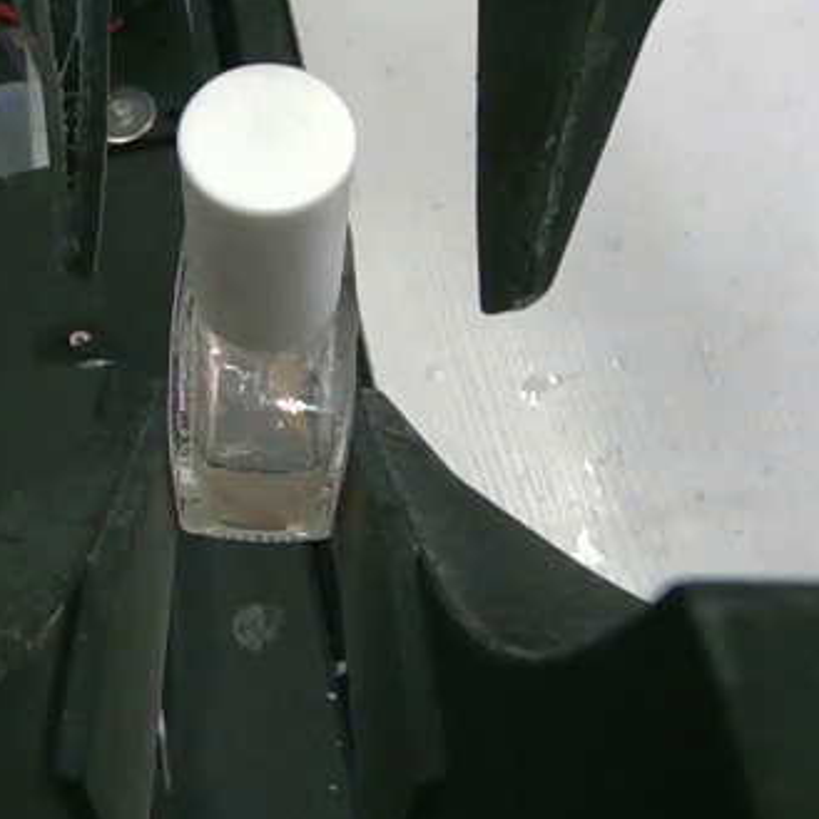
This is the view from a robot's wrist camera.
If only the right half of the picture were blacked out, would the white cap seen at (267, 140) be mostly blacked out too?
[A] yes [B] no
[B]
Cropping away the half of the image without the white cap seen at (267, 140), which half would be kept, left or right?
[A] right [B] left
[B]
